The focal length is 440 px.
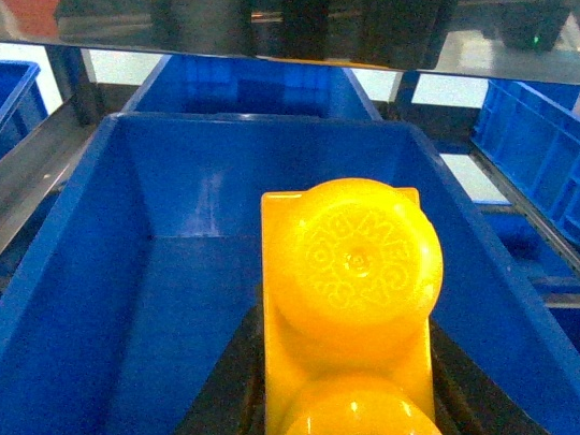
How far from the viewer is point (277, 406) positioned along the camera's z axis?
7.0 centimetres

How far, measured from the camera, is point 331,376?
71mm

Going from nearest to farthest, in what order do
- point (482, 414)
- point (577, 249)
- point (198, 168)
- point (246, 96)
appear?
1. point (482, 414)
2. point (198, 168)
3. point (577, 249)
4. point (246, 96)

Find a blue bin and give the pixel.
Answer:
(71, 316)

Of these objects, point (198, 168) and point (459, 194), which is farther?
point (198, 168)

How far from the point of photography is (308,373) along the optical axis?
71mm

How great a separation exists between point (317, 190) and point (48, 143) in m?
0.835

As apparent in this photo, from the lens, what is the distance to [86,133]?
34.11 inches

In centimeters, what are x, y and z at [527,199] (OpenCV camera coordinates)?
(43.3, -3.3, 77.9)

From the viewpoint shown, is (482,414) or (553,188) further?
(553,188)

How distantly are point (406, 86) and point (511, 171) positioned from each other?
0.884 ft

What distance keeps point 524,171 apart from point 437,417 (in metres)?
0.841

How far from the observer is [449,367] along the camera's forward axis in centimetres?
6.8

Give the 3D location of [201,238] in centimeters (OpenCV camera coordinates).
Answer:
(-11.9, 2.9, 58.5)

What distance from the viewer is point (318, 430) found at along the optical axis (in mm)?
63

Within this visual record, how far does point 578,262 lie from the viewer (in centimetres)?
65.1

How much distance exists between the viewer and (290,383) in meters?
0.071

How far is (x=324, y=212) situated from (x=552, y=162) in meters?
0.775
